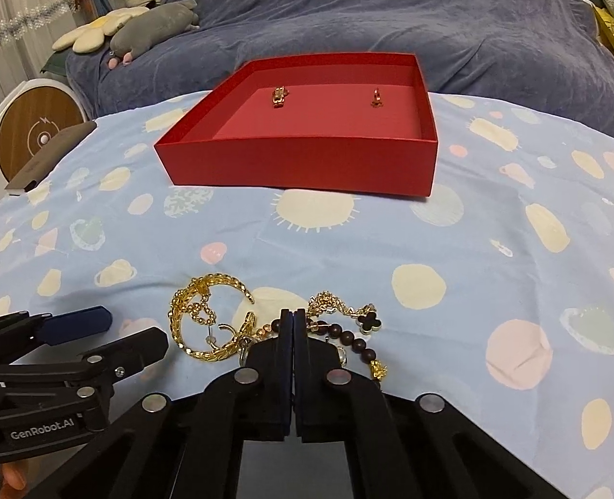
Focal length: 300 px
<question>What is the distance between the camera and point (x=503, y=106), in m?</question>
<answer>around 0.31 meters</answer>
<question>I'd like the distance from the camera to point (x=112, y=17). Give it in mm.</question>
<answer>around 830 millimeters</answer>
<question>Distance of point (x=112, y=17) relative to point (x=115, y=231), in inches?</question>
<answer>around 55 inches</answer>
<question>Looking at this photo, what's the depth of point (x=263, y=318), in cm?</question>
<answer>around 17 centimeters</answer>
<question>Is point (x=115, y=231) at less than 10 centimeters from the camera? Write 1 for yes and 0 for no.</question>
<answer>0</answer>
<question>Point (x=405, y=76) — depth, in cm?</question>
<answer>around 34 centimeters</answer>
